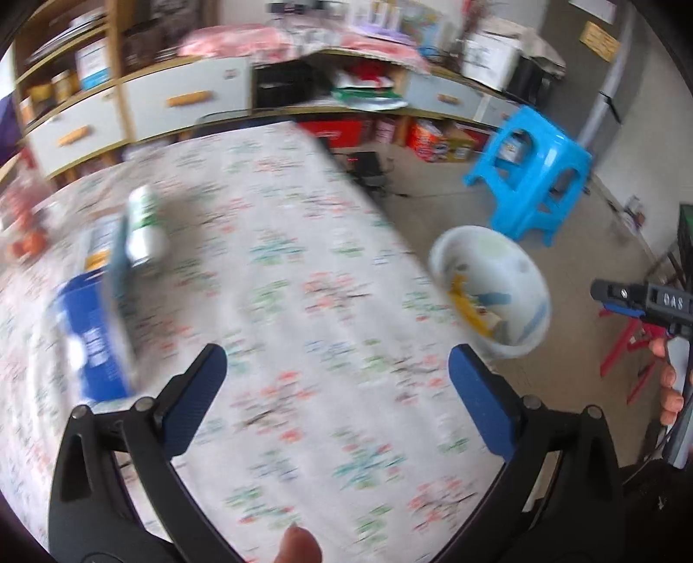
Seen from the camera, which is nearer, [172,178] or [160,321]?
[160,321]

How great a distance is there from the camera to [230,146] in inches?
13.34

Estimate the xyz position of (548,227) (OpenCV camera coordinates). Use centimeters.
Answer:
(84.6, -17.8, 80.4)

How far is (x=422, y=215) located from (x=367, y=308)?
678 mm

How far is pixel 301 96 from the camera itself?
2.301 ft

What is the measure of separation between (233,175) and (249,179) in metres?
0.025

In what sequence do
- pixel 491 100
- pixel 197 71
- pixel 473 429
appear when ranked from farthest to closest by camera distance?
pixel 491 100, pixel 197 71, pixel 473 429

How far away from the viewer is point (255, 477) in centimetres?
13.3

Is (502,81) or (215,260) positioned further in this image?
(502,81)

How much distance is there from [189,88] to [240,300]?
67.9 cm

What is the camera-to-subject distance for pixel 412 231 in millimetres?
761

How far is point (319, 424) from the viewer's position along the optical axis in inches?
6.45

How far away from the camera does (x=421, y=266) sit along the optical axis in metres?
0.264

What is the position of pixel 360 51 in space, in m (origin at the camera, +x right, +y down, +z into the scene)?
(0.074, -0.694, 0.624)

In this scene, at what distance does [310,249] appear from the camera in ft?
0.826

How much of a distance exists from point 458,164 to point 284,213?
1.125 metres

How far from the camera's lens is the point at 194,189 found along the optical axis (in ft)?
0.915

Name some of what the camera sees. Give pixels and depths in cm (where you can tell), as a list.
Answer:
- white-and-green bottle [145,225]: 19.9 cm
- blue carton [95,334]
- yellow wrapper [470,310]: 33.3 cm
- floral table [303,260]: 24.3 cm
- white bin [522,342]
